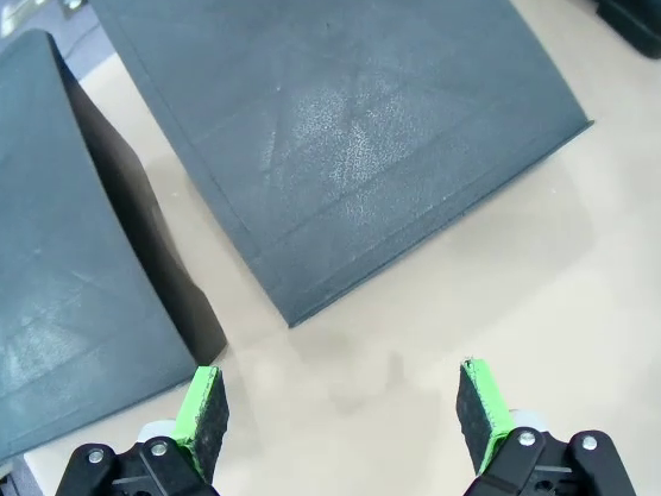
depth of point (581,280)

About 261 millimeters.

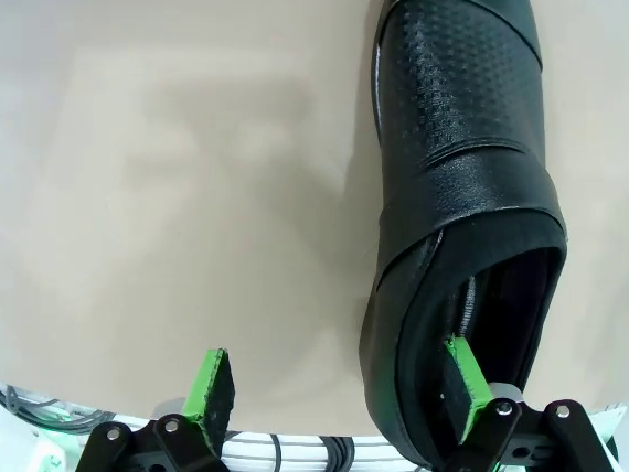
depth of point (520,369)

About 150 millimeters.

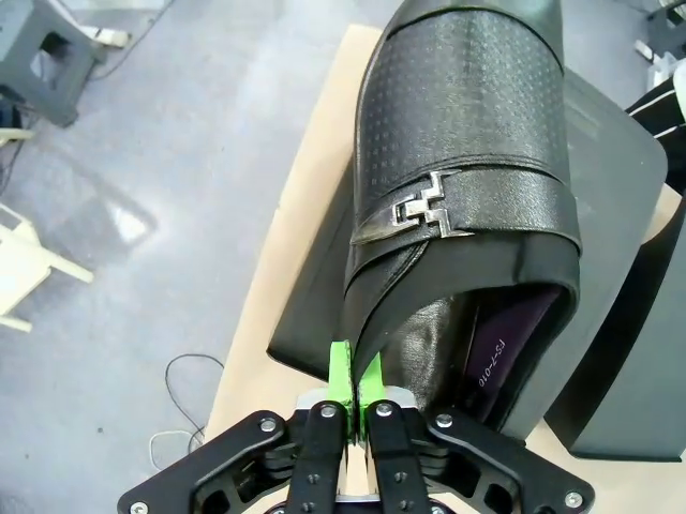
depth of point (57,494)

About 1102 millimeters.

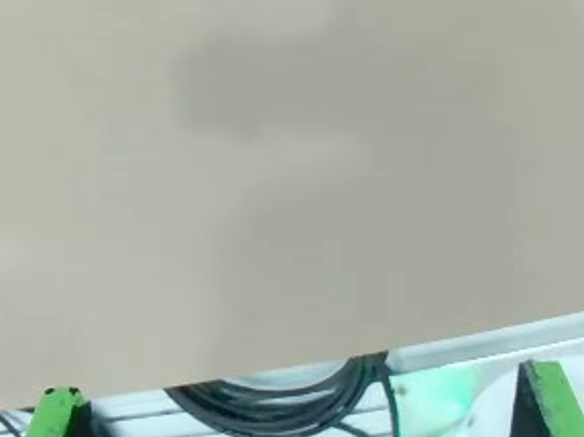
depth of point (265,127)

About 269 millimeters.

